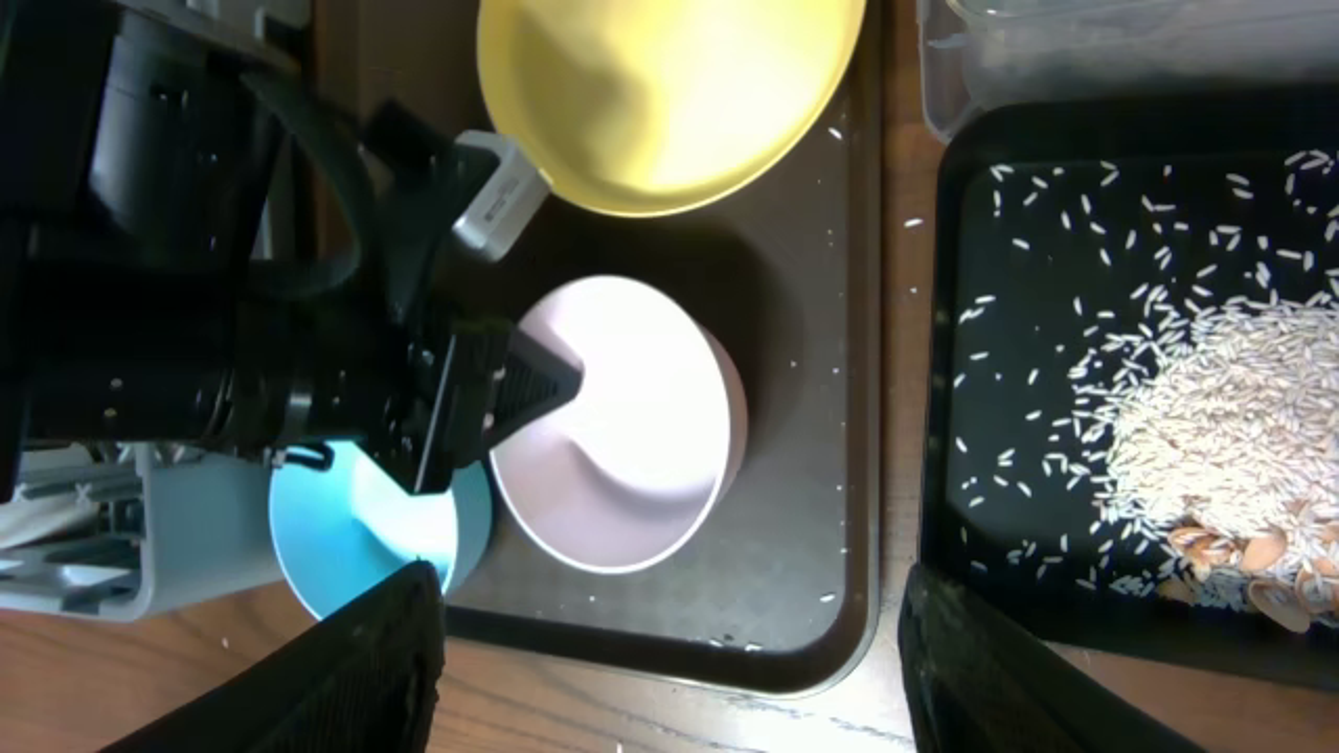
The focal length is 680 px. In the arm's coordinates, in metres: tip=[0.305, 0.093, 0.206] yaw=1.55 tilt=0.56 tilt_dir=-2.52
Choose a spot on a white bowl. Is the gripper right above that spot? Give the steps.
White bowl: at (616, 471)
Where the gripper would land: (838, 458)
Gap right in the picture ≈ -0.102 m
Gap up in the picture ≈ -0.009 m
Picture right, in the arm's axes = (cos(yaw), sin(yaw)) = (cos(1.55), sin(1.55)) = (0.021, 1.000)
Picture up, in the arm's axes = (-sin(yaw), cos(yaw)) = (-1.000, 0.021)
Move = gap right * picture right + gap up * picture up = -0.102 * (0.021, 1.000) + (-0.009) * (-1.000, 0.021) = (0.007, -0.102) m
New position = tip + move = (0.305, 0.093) + (0.007, -0.102) = (0.312, -0.009) m
Length of the move = sqrt(0.007^2 + (-0.102)^2) = 0.102 m
Lined up (within 0.02 m)? 0.102 >= 0.02, so no
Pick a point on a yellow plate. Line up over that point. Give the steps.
Yellow plate: at (657, 95)
Where the gripper would land: (838, 458)
Gap right in the picture ≈ -0.082 m
Gap up in the picture ≈ 0.168 m
Picture right, in the arm's axes = (cos(yaw), sin(yaw)) = (cos(1.55), sin(1.55)) = (0.021, 1.000)
Picture up, in the arm's axes = (-sin(yaw), cos(yaw)) = (-1.000, 0.021)
Move = gap right * picture right + gap up * picture up = -0.082 * (0.021, 1.000) + 0.168 * (-1.000, 0.021) = (-0.170, -0.078) m
New position = tip + move = (0.305, 0.093) + (-0.170, -0.078) = (0.135, 0.015) m
Length of the move = sqrt((-0.170)^2 + (-0.078)^2) = 0.187 m
Lined up before the move (within 0.02 m)? 0.187 >= 0.02, so no
